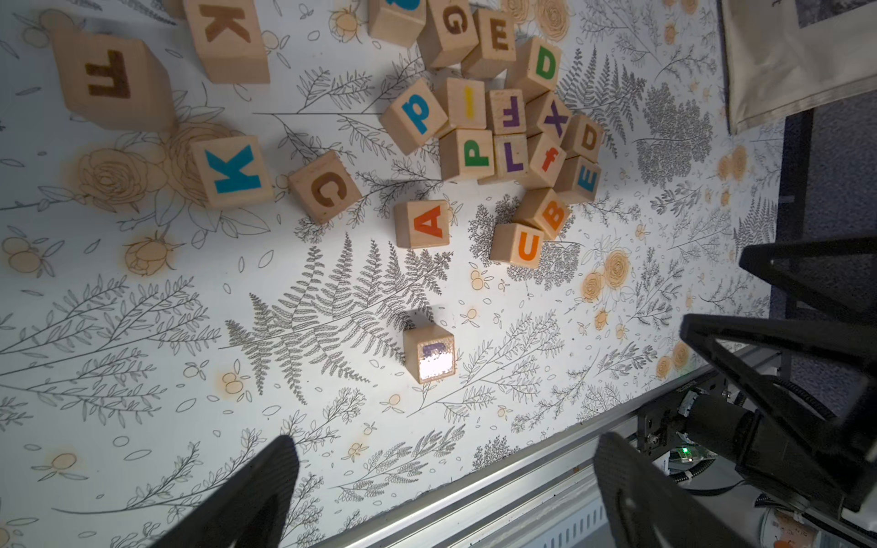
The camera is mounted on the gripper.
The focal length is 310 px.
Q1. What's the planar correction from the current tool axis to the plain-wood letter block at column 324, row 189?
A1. left 6.7 cm, up 4.8 cm

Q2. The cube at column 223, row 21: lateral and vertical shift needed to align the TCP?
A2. left 10.6 cm, up 12.2 cm

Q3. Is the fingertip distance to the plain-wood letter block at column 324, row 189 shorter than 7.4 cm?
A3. no

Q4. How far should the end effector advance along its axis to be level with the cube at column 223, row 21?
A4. 12.2 cm

